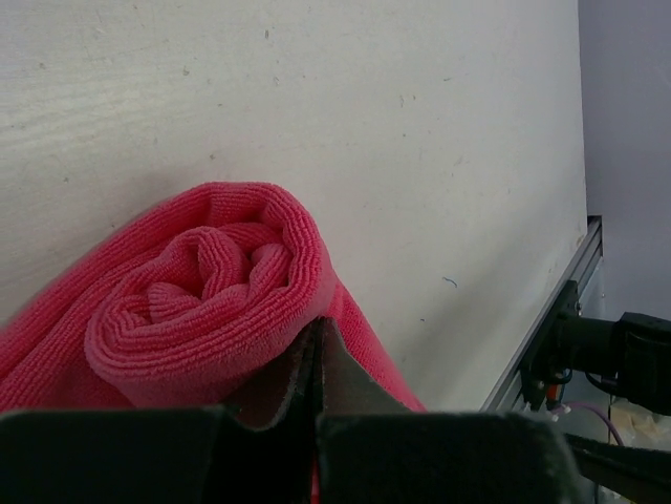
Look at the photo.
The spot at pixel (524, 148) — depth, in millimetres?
410 millimetres.

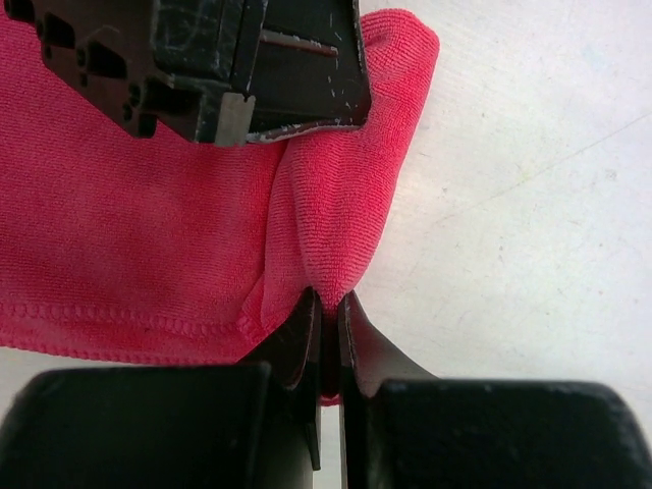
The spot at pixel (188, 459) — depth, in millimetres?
29 millimetres.

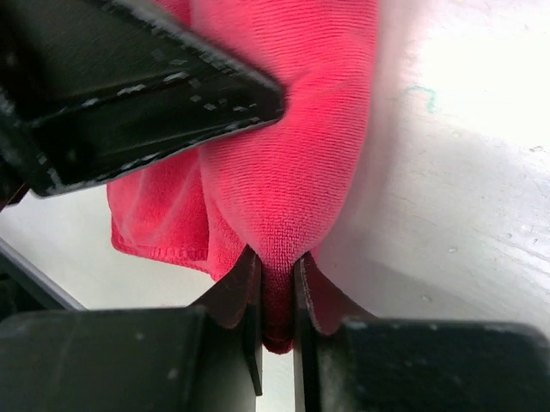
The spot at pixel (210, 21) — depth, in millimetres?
124 millimetres.

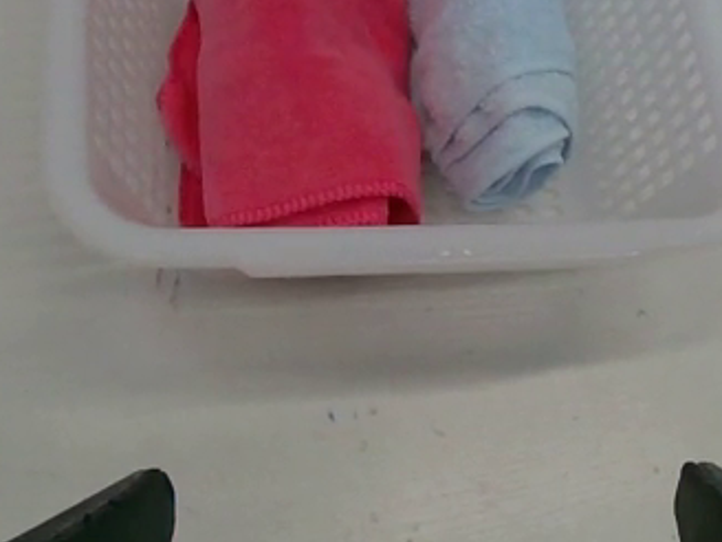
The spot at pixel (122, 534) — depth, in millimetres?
128 millimetres.

